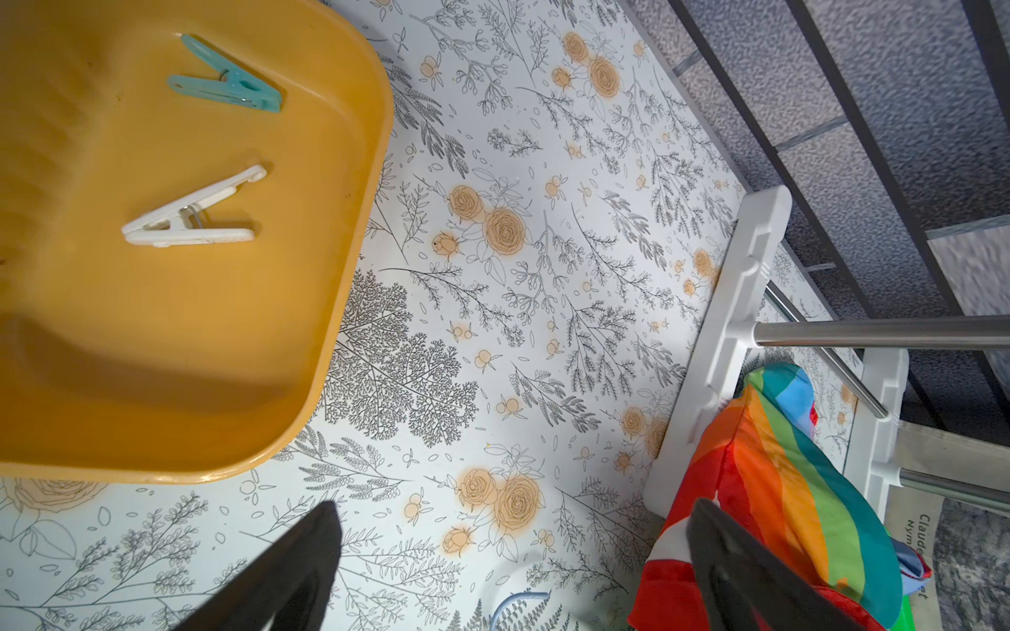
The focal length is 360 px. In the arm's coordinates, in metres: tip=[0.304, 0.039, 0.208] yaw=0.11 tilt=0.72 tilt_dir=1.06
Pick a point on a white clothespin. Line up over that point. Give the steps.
White clothespin: pixel (145, 231)
Going straight down, the gripper lands at: (394, 409)
Gap right in the picture: about -0.140 m
Gap up in the picture: about 0.104 m
Picture right, in the arm's axes = (cos(yaw), sin(yaw)) = (cos(0.11), sin(0.11)) = (0.994, 0.110)
Picture up, in the arm's axes = (-sin(yaw), cos(yaw)) = (-0.110, 0.994)
Move = gap right * picture right + gap up * picture up = -0.140 * (0.994, 0.110) + 0.104 * (-0.110, 0.994) = (-0.151, 0.088) m
New position = tip + move = (0.304, 0.039) + (-0.151, 0.088) = (0.153, 0.127) m
Distance to move = sqrt((-0.151)^2 + 0.088^2) = 0.175 m
Already lined up (within 0.02 m)? 0.175 >= 0.02, so no
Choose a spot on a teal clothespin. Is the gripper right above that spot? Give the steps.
Teal clothespin: pixel (243, 90)
Going straight down, the gripper lands at: (394, 409)
Gap right in the picture: about -0.100 m
Gap up in the picture: about 0.194 m
Picture right, in the arm's axes = (cos(yaw), sin(yaw)) = (cos(0.11), sin(0.11)) = (0.994, 0.110)
Picture up, in the arm's axes = (-sin(yaw), cos(yaw)) = (-0.110, 0.994)
Move = gap right * picture right + gap up * picture up = -0.100 * (0.994, 0.110) + 0.194 * (-0.110, 0.994) = (-0.121, 0.182) m
New position = tip + move = (0.304, 0.039) + (-0.121, 0.182) = (0.183, 0.221) m
Distance to move = sqrt((-0.121)^2 + 0.182^2) = 0.219 m
Lined up (within 0.02 m)? 0.219 >= 0.02, so no
